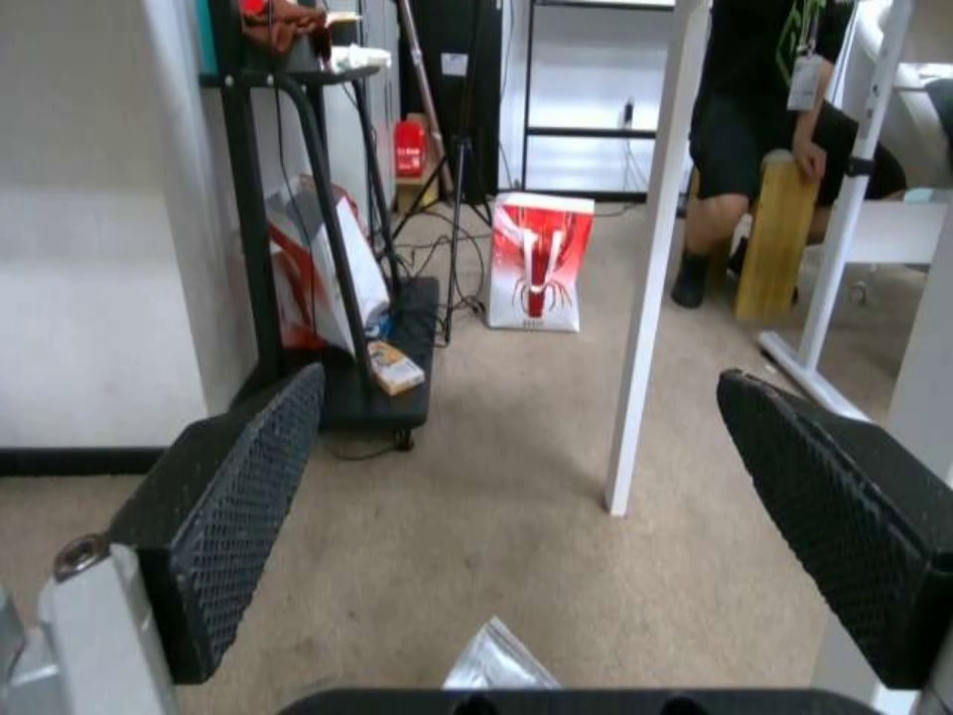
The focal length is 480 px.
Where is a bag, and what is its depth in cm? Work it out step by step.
Location: (541, 231)
Edge pixels: (492, 259), (581, 265)
Span in pixels = √((581 - 492)² + (265 - 259)²) = 89 px
Actual span ≈ 26.8 cm
Distance = focal length × actual span / span in pixels = 480 × 26.8 / 89 = 144.5 cm
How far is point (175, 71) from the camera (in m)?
0.810
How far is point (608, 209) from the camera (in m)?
2.719
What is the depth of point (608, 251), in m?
2.143
